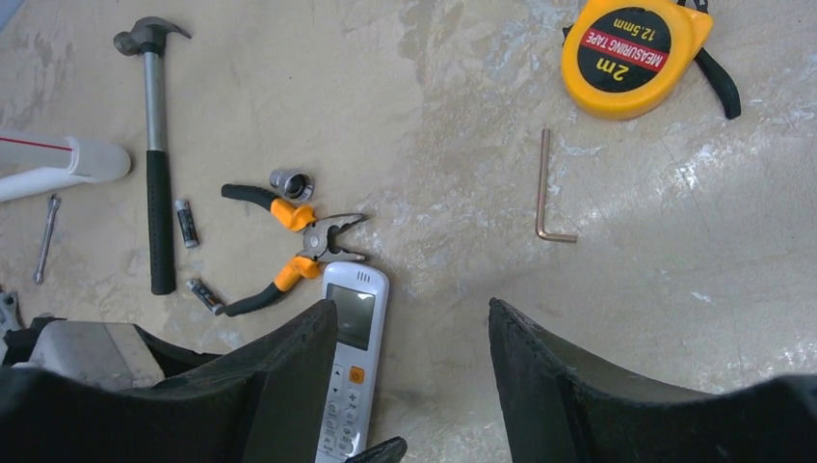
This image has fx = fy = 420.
(1) With respect to the gripper, is the pliers seen at [299, 221] located on the left or on the right?
Solution: left
(2) Lateral offset, tool tip to the white remote control? Give it in millimeters.
Solution: left 36
(3) if the hand moves 180 mm straight ahead, does it still fall short of the white remote control
Write 1 for yes and 0 for no.
Solution: 0
